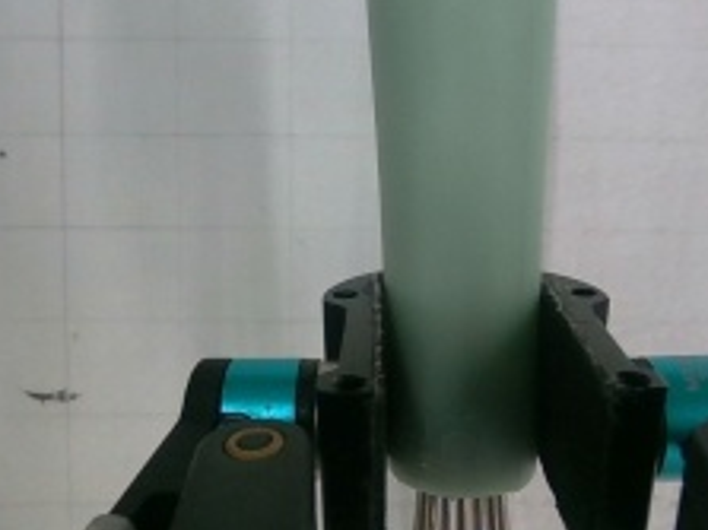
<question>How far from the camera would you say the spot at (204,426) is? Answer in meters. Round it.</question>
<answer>About 0.08 m</answer>
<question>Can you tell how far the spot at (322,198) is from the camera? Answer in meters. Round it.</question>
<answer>About 0.14 m</answer>
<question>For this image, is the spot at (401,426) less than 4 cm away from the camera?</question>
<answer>No</answer>
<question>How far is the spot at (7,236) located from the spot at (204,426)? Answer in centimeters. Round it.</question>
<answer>About 9 cm</answer>
